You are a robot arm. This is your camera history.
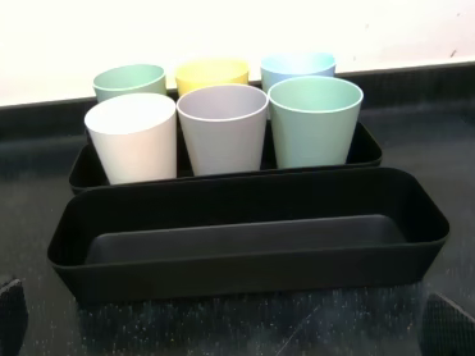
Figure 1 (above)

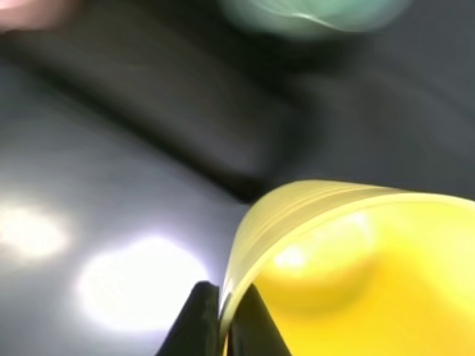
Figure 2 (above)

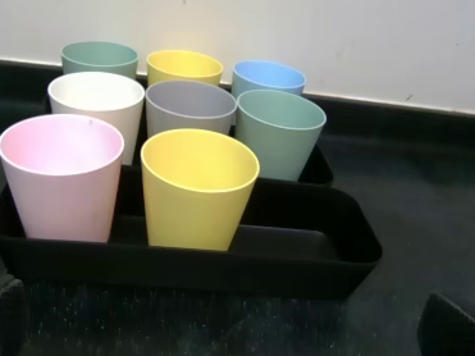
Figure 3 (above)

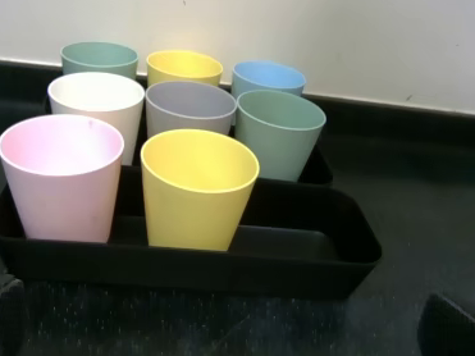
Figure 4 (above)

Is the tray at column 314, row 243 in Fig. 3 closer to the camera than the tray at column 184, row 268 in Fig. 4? No
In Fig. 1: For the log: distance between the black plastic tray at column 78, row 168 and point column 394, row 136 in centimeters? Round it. Around 34 cm
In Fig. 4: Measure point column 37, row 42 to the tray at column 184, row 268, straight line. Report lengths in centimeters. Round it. Around 38 cm
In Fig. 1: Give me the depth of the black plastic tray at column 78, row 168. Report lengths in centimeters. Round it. Around 36 cm
